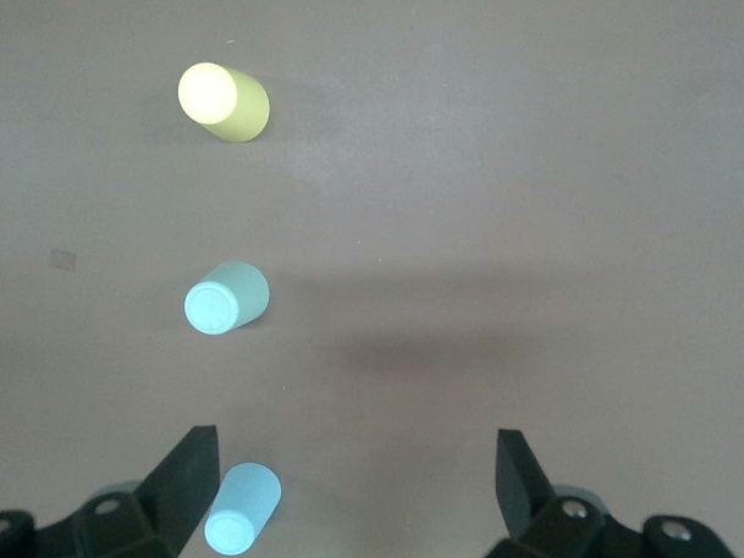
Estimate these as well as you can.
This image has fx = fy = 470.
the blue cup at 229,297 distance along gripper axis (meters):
0.317
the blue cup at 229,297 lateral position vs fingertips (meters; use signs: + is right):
-0.153
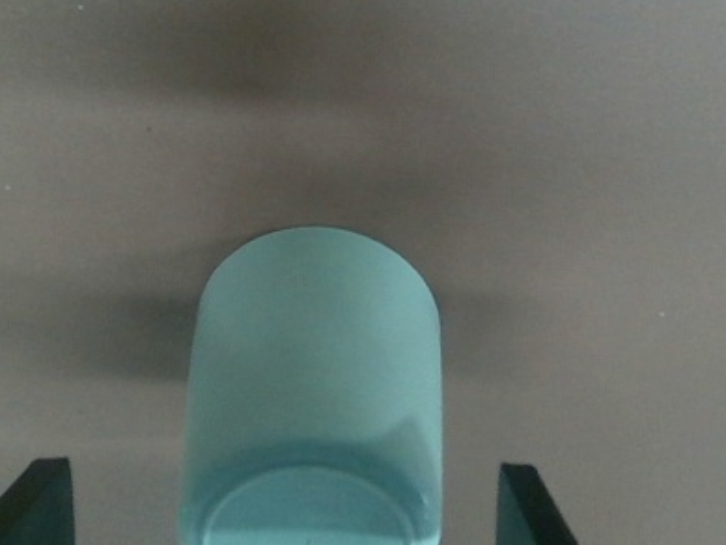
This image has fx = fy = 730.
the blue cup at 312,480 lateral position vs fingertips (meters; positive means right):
+0.005
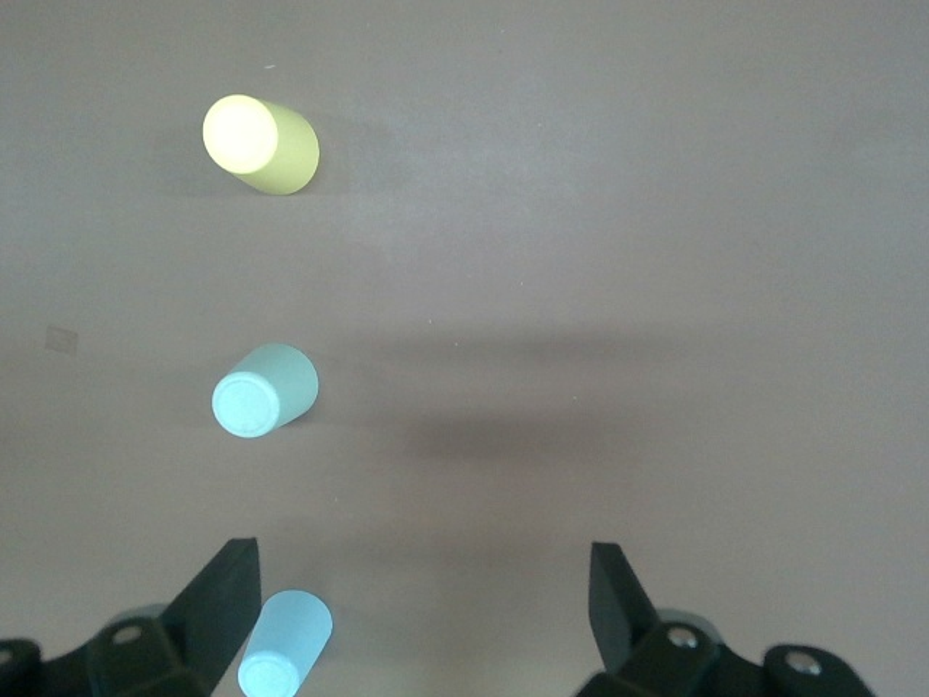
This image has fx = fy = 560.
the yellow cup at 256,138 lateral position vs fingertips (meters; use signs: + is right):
-0.144
